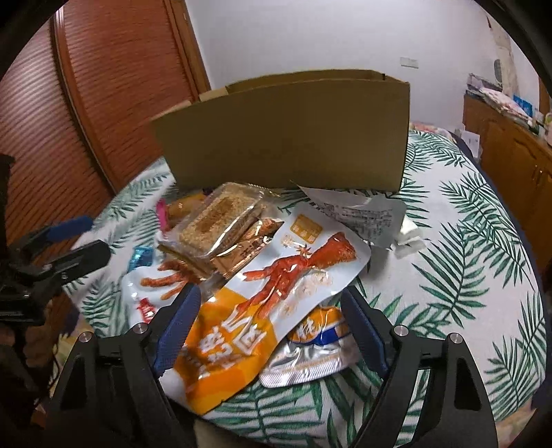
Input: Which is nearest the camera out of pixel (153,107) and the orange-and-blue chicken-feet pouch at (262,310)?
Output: the orange-and-blue chicken-feet pouch at (262,310)
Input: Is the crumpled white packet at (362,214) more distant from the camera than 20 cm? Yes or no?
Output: no
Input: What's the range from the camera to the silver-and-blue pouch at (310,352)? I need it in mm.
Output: about 110 mm
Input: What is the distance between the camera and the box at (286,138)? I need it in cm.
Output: about 20.2 cm
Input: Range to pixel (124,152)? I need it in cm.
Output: about 69.2 cm
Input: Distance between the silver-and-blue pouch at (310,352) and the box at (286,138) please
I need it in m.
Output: about 0.189 m
